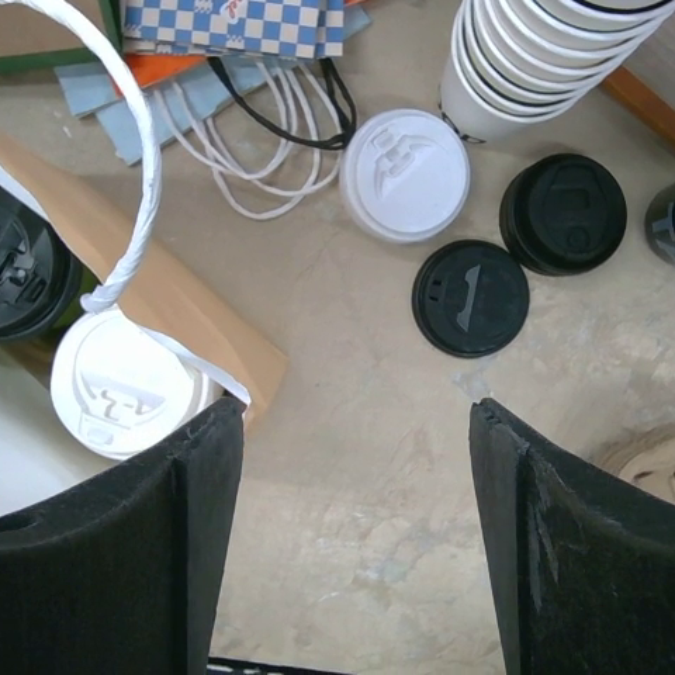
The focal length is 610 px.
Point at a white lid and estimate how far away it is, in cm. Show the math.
Location: (407, 172)
Endpoints: (405, 110), (405, 241)
Span in pixels = 241 − 110 = 131 px
Physical span ≈ 8.7 cm
Depth = focal length × physical span ÷ span in pixels = 610 × 8.7 ÷ 131 = 40.5 cm
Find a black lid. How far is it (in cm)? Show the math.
Location: (468, 284)
Endpoints: (412, 299), (529, 299)
Span in pixels = 529 − 412 = 117 px
Physical span ≈ 8.9 cm
Depth = focal length × physical span ÷ span in pixels = 610 × 8.9 ÷ 117 = 46.4 cm
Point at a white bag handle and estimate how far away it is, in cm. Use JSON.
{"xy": [113, 63], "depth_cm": 11.6}
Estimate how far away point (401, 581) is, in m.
0.484
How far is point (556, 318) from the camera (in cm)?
47.9
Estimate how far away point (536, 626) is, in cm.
9.5
